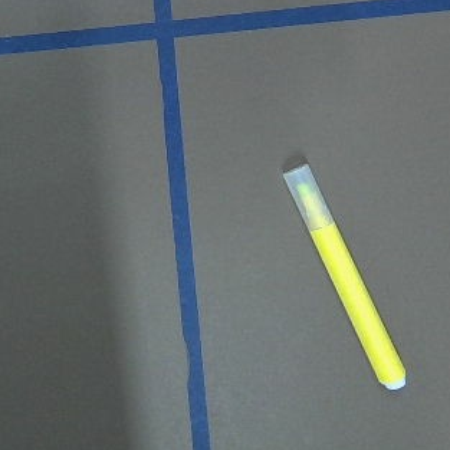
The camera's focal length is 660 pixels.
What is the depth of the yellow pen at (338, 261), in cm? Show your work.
Physical size ~ 13.5 cm
Edge pixels: (294, 168), (398, 388)
Size in pixels = sqrt((398 - 294)**2 + (388 - 168)**2) = 243 px
Depth = focal length * physical size / size in pixels = 660 * 13.5 / 243 = 36.7 cm
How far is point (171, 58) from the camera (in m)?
0.389
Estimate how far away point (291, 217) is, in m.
0.385
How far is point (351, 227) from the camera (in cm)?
38.3
